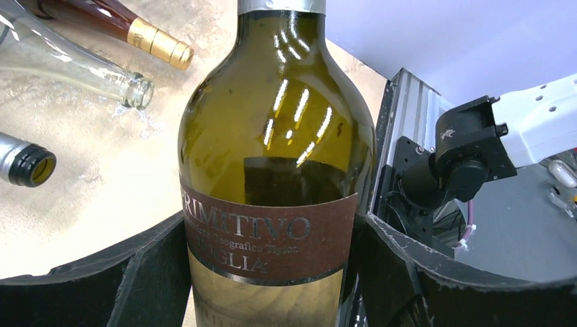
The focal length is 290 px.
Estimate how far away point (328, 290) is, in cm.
10.2
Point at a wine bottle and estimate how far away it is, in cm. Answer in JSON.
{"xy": [277, 131], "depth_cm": 8.6}
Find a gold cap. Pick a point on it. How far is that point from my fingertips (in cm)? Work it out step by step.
Where the fingertips would meet: at (277, 213), depth ≈ 14.8 cm
Gold cap: at (147, 37), depth ≈ 30.6 cm
Forward = object depth − fingertip depth = 30.6 − 14.8 = 15.8 cm
Right of the fingertips ≈ -14.5 cm
Down from the fingertips ≈ -15.8 cm
Distance = √(forward² + right² + down²) = √(15.8² + (-14.5)² + (-15.8)²) = 26.6 cm
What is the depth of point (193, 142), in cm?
9.4
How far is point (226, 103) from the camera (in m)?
0.090
